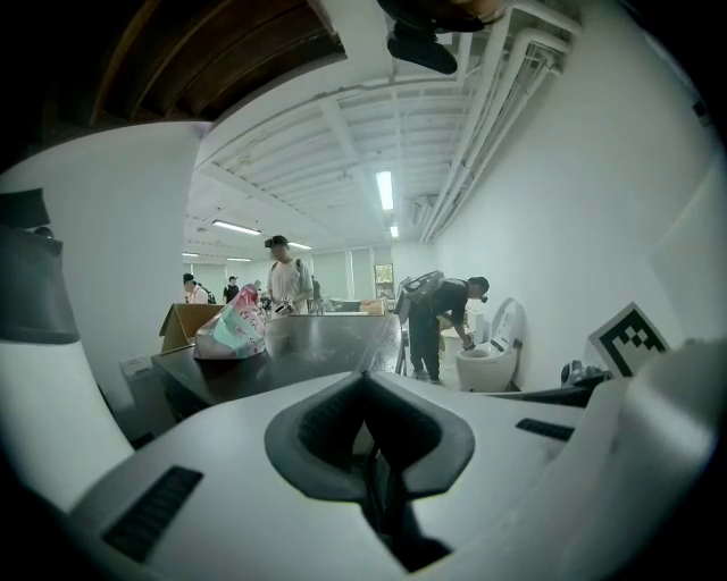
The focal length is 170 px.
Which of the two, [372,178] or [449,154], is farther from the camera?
[372,178]

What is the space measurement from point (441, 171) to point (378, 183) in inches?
37.36

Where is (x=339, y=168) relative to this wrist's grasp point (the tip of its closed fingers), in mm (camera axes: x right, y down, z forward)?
(-338, -1742, 1998)

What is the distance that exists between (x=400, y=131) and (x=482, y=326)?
2.878 metres

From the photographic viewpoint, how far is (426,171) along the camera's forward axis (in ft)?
7.042

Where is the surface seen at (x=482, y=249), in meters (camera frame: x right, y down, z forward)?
(2.012, -0.671, 2.518)

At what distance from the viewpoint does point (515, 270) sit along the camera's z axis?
1669mm

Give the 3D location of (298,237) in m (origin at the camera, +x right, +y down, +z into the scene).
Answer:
(-1.744, -1.386, 4.389)

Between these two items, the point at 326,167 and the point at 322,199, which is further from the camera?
the point at 322,199

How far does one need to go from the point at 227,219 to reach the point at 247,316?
427.7 centimetres

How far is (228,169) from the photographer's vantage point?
1.733 metres

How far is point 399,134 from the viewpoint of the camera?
4.786 feet

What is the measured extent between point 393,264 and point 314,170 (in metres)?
3.047

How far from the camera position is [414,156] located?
183.6cm

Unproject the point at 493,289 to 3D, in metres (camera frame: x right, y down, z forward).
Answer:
(1.934, 0.017, 2.183)

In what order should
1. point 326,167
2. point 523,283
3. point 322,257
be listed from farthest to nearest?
point 322,257, point 326,167, point 523,283

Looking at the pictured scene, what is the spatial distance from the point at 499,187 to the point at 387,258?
10.118 feet

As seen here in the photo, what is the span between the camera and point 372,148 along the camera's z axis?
5.656ft

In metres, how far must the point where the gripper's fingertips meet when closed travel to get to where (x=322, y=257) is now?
4.744

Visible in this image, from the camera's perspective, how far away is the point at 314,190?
8.597ft

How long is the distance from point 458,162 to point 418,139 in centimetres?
65.8

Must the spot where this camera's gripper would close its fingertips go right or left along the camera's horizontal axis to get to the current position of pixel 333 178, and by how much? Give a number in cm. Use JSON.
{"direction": "left", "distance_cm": 45.3}

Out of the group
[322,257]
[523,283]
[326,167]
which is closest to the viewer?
[523,283]

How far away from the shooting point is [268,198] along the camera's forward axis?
258.9 cm

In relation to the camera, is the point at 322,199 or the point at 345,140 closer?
the point at 345,140

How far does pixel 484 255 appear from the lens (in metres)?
2.449
